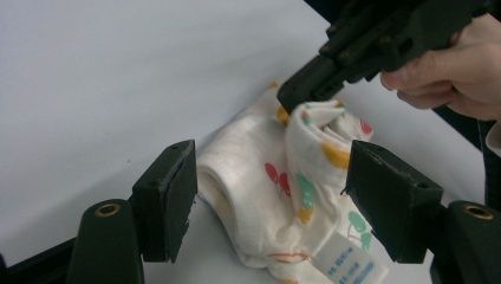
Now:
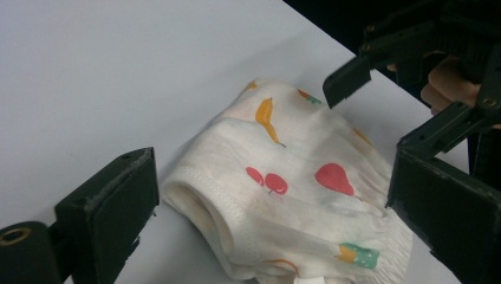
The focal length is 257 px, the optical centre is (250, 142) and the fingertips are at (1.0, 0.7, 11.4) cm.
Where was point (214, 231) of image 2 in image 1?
[230, 219]
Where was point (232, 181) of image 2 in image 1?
[249, 174]
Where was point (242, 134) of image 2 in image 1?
[264, 130]
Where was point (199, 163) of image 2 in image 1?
[223, 153]
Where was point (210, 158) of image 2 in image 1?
[234, 149]
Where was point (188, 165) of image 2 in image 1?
[213, 152]
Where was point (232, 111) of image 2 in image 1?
[255, 108]
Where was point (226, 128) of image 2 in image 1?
[250, 123]
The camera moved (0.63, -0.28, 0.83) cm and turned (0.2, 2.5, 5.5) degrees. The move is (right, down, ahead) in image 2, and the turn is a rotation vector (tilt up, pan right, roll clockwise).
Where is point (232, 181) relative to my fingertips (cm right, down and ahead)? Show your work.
Same point in image 1: (249, 174)
Lens distortion: small
Without the rotation = (249, 174) rotated by (-0.2, -2.5, -5.5) degrees = (241, 175)
Disparity in x = 241 - 232 = 9 px, too small to triangulate
Depth: about 13.7 cm
Right of the camera = (x - centre x) * depth / focal length = (232 - 250) * 13.7 / 257 = -1.0 cm
Down from the camera = (y - centre y) * depth / focal length = (181 - 142) * 13.7 / 257 = 2.1 cm
Offset = (right, down, depth) - fingertips = (-1.0, 2.1, 13.7) - (1.0, 0.7, 11.4) = (-2.0, 1.4, 2.3) cm
Between the fingers? no
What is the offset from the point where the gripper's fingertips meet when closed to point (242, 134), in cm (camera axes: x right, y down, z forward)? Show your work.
Same point in image 1: (264, 130)
Lens distortion: small
Without the rotation = (264, 130) rotated by (-0.2, -2.5, -5.5) degrees = (252, 130)
Disparity in x = 252 - 242 = 10 px
Pixels from centre = 252 - 250 = 2 px
Depth = (focal length * move right - pixels from centre * move ahead) / disparity = (257 * 0.63 - 2 * 0.83) / 10 = (161.91 - 1.66) / 10 = 160.25 / 10 = 16.0 cm
Right of the camera = (x - centre x) * depth / focal length = (242 - 250) * 16.0 / 257 = -0.5 cm
Down from the camera = (y - centre y) * depth / focal length = (134 - 142) * 16.0 / 257 = -0.5 cm
Offset = (right, down, depth) - fingertips = (-0.5, -0.5, 16.0) - (1.0, 0.7, 11.4) = (-1.5, -1.2, 4.6) cm
Between the fingers? no
